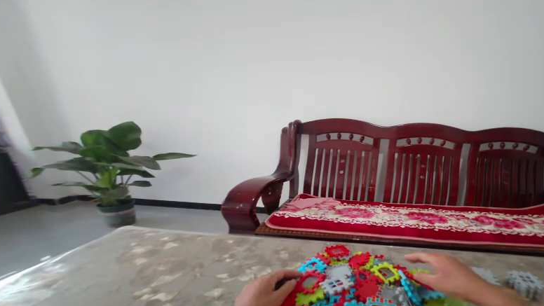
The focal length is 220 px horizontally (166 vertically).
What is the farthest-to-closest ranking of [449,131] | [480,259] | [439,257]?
[449,131] > [480,259] > [439,257]

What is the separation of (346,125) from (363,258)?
3.487 feet

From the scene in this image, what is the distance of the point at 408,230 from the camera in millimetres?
731

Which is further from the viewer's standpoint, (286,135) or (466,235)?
(286,135)

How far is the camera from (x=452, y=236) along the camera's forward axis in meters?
0.643

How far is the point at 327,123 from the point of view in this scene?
4.425ft

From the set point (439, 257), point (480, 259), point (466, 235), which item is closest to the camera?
point (439, 257)

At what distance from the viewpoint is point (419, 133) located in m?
1.152

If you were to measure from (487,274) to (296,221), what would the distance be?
709mm

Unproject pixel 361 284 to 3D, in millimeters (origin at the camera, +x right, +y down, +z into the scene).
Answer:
(148, 317, 339)

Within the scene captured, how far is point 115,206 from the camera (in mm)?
1924

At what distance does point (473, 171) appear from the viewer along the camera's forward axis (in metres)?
1.016

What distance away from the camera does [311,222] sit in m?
0.897

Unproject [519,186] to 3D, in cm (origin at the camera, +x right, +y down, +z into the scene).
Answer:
(145.3, 23.8, 91.3)

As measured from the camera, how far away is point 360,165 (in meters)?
1.267

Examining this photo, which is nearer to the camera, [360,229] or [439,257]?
[439,257]

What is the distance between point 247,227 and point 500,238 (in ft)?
3.338

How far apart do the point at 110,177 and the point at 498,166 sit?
2391 millimetres

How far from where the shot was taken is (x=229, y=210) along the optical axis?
0.937 metres

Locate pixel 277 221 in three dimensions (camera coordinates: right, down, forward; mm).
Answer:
(16, 385, 951)

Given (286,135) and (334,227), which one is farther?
(286,135)

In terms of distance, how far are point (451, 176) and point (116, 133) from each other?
6.777ft

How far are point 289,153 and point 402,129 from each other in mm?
706
